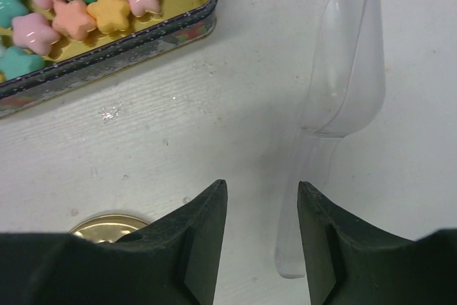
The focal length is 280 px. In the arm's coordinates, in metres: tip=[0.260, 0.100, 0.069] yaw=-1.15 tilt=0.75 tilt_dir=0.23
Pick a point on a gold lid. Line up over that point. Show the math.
Gold lid: pixel (105, 228)
Spot straight below the gripper: (248, 164)
Error right in the picture ≈ -0.100 m
Error up in the picture ≈ -0.041 m
Picture right, in the arm's axes = (cos(yaw), sin(yaw)) = (cos(-1.15), sin(-1.15)) = (0.408, -0.913)
Picture up, in the arm's axes = (-sin(yaw), cos(yaw)) = (0.913, 0.408)
Move = error right · picture right + error up · picture up = -0.100 · (0.408, -0.913) + (-0.041) · (0.913, 0.408) = (-0.078, 0.075) m
Target = tip + move = (0.260, 0.100) + (-0.078, 0.075) = (0.182, 0.175) m
Distance to move = √((-0.078)² + 0.075²) = 0.108 m
Lined up to begin with (within 0.02 m)? 0.108 ≥ 0.02, so no
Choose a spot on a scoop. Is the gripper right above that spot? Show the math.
Scoop: pixel (343, 103)
Spot straight below the gripper: (248, 164)
Error right in the picture ≈ 0.077 m
Error up in the picture ≈ 0.047 m
Picture right, in the arm's axes = (cos(yaw), sin(yaw)) = (cos(-1.15), sin(-1.15)) = (0.408, -0.913)
Picture up, in the arm's axes = (-sin(yaw), cos(yaw)) = (0.913, 0.408)
Move = error right · picture right + error up · picture up = 0.077 · (0.408, -0.913) + 0.047 · (0.913, 0.408) = (0.074, -0.051) m
Target = tip + move = (0.260, 0.100) + (0.074, -0.051) = (0.334, 0.049) m
Distance to move = √(0.074² + (-0.051)²) = 0.090 m
Lined up (within 0.02 m)? 0.090 ≥ 0.02, so no
